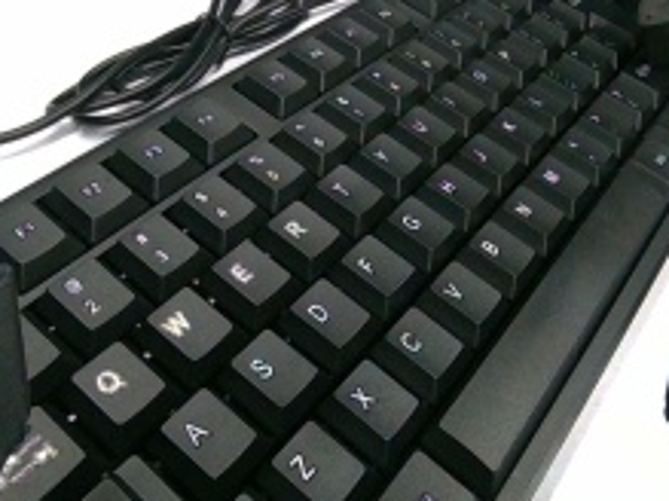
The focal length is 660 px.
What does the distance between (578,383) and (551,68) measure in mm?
120

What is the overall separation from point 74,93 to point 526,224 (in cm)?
13.8

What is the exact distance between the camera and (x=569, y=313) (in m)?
0.161

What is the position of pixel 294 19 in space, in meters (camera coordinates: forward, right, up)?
(0.245, -0.015, 0.086)

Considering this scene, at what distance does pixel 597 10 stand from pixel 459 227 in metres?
0.143

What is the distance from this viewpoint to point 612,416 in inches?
6.46

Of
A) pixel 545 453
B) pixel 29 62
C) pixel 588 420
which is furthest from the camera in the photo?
pixel 29 62

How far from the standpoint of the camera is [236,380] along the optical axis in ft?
0.426

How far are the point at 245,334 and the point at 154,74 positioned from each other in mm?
111

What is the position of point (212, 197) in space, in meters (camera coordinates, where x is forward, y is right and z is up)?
(0.156, -0.029, 0.013)

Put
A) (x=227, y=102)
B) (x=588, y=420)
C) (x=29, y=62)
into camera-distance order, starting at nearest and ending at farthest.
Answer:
(x=588, y=420) → (x=227, y=102) → (x=29, y=62)

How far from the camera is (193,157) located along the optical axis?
165mm

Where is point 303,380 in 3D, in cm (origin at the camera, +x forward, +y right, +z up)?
(13.2, -0.6, -2.6)

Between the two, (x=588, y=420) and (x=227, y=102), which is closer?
(x=588, y=420)

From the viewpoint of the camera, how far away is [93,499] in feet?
0.356

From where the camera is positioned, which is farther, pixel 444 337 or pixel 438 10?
pixel 438 10

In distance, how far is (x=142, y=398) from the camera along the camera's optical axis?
12.1 cm

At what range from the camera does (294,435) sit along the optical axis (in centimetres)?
12.4

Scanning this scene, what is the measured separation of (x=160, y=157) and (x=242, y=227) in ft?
0.092

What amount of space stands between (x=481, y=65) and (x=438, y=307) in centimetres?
10.0

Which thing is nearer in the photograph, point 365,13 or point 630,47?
point 365,13

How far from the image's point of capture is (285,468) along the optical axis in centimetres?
12.0

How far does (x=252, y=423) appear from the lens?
127mm
